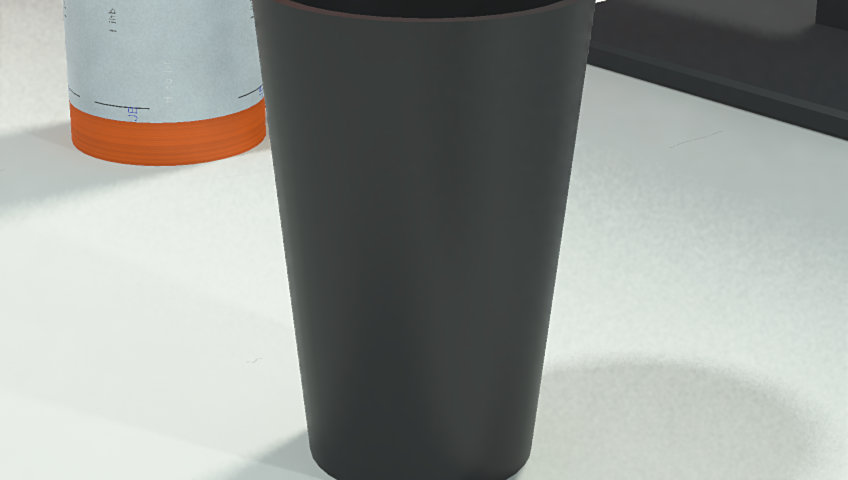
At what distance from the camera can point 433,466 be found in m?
0.410

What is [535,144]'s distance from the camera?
0.385 meters

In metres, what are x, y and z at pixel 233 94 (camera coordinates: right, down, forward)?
(-0.063, -0.048, 0.623)

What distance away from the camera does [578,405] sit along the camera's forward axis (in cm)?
45.8

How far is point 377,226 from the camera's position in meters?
0.385

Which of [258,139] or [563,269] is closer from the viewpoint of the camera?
[563,269]

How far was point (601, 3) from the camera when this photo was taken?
78.9cm

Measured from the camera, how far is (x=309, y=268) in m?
0.401

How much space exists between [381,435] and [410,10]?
0.099 m

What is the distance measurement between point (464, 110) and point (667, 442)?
0.362ft

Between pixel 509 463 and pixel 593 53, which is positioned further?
pixel 593 53

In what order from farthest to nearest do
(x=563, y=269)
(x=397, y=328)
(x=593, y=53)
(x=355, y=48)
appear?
(x=593, y=53) > (x=563, y=269) > (x=397, y=328) > (x=355, y=48)

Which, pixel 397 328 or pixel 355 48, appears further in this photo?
pixel 397 328

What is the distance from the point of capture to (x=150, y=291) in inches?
20.55

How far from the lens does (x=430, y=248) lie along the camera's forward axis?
1.267 ft

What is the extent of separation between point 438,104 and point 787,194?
0.836 ft

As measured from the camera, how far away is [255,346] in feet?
1.602

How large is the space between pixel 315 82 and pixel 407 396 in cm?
7.2

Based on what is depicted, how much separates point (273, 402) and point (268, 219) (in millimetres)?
127

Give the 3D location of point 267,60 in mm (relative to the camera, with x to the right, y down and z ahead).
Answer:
(-32, -37, 390)

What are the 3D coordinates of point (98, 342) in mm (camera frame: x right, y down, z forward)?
(-85, 27, 490)

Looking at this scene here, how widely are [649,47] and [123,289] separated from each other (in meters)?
0.278

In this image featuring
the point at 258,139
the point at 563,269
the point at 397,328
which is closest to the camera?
the point at 397,328
